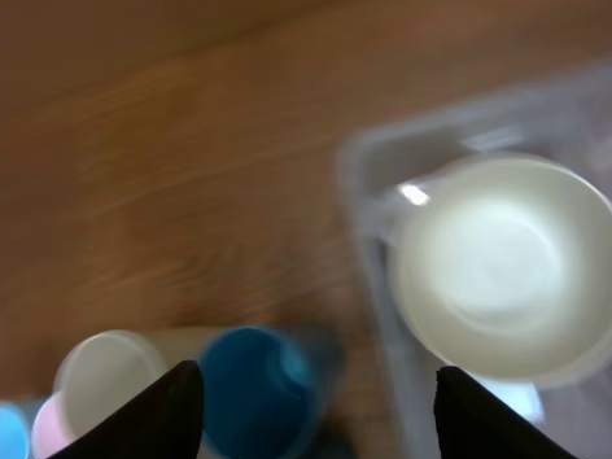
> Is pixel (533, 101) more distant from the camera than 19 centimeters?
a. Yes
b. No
a
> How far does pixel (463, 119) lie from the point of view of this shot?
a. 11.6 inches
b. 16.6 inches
b
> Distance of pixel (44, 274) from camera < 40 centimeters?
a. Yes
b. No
b
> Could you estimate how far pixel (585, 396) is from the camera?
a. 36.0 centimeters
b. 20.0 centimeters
a
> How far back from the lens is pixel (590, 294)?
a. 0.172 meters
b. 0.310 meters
b
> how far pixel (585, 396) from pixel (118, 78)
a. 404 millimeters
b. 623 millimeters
b
